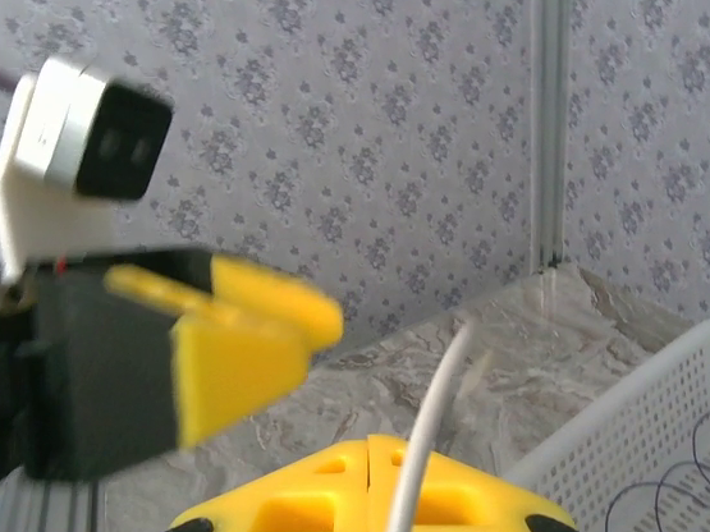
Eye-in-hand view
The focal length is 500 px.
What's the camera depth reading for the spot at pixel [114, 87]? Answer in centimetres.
about 16.4 centimeters
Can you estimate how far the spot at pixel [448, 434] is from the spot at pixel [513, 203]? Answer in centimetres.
about 40.5 centimeters
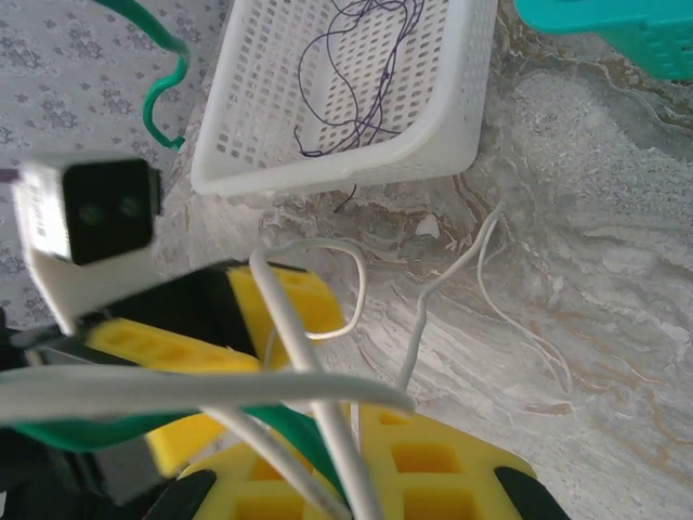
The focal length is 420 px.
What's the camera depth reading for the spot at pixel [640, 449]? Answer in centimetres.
about 20.3 centimeters
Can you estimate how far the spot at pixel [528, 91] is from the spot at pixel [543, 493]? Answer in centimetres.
about 29.7 centimeters
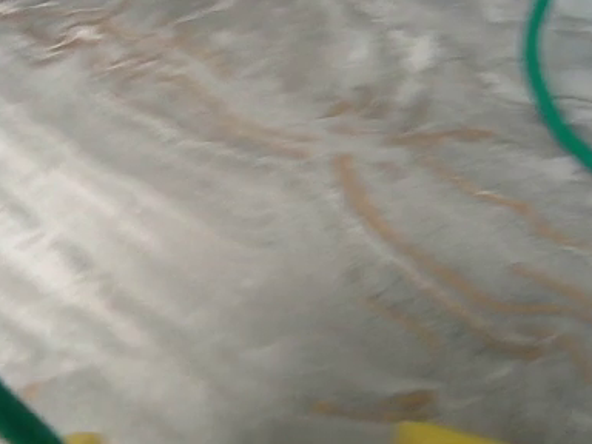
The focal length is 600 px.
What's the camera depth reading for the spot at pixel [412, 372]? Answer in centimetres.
about 11.2 centimeters
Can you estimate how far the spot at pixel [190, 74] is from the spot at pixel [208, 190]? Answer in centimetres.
about 3.0 centimeters
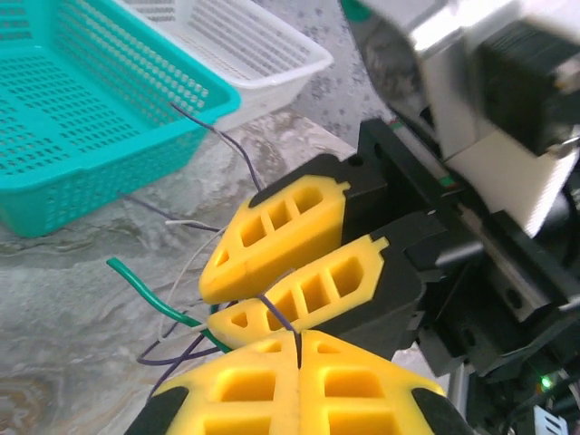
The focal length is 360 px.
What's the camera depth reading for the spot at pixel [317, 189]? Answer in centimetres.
about 12.9 centimeters
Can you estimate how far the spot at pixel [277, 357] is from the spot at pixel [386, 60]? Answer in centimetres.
about 8.3 centimeters
